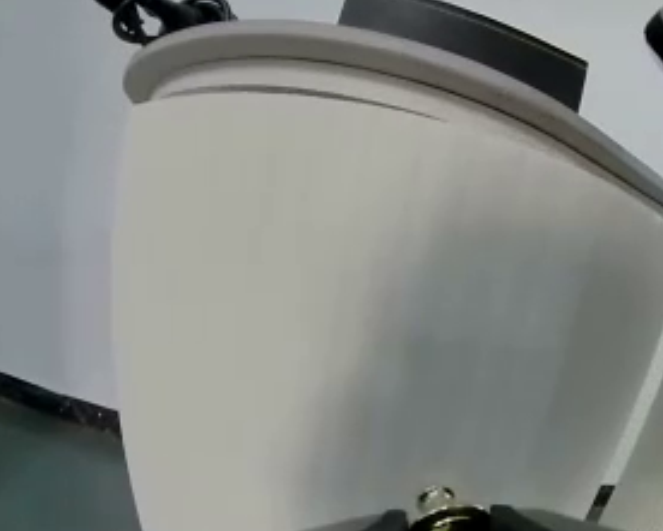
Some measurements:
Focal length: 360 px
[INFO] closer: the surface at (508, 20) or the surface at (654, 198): surface at (654, 198)
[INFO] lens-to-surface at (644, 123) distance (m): 0.671
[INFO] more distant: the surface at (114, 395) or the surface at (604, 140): surface at (114, 395)
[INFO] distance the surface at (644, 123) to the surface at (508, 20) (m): 0.419
